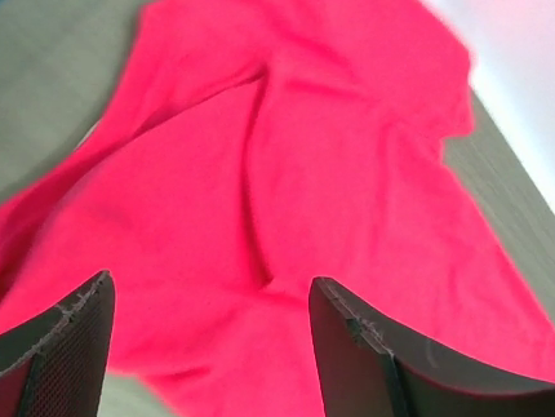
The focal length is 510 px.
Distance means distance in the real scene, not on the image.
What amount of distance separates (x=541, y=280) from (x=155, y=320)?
0.454m

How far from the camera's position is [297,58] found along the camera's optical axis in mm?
359

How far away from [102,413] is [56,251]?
3.95 inches

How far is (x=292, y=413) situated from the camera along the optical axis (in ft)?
1.159

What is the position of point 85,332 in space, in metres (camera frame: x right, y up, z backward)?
(-0.044, -0.028, -0.111)

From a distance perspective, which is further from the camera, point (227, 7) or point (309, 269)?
point (309, 269)

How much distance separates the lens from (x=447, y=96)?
45.6cm

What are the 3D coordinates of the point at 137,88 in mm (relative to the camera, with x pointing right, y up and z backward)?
(-80, 69, -287)

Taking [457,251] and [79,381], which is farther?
[457,251]

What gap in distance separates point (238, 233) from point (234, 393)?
104 mm

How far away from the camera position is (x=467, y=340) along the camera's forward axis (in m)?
0.484

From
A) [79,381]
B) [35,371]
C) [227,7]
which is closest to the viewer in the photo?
[35,371]

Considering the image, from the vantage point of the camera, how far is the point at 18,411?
0.072m

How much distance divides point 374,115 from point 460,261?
0.163 meters

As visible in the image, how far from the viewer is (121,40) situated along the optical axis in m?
0.287

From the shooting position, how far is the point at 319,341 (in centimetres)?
13.8

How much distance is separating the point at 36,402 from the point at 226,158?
252 millimetres

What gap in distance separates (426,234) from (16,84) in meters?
0.339

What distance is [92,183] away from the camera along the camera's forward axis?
0.852 ft

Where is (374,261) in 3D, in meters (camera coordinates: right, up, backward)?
(0.076, -0.042, -0.408)

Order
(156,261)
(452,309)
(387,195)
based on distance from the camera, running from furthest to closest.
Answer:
(452,309) > (387,195) > (156,261)

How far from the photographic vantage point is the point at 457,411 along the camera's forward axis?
0.203 ft

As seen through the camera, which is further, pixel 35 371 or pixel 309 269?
pixel 309 269
